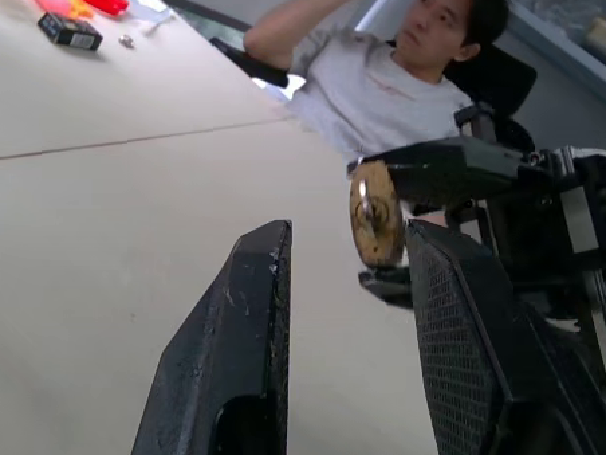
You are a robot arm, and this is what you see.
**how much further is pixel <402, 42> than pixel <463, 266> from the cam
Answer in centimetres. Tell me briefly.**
Just about 98 cm.

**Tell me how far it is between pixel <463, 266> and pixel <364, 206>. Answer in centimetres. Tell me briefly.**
approx 4 cm

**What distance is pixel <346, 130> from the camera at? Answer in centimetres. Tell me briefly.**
Depth: 103 cm.

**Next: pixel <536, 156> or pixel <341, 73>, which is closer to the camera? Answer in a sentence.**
Pixel <536, 156> is nearer.

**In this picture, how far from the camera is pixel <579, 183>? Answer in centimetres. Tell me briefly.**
Approximately 16 cm.

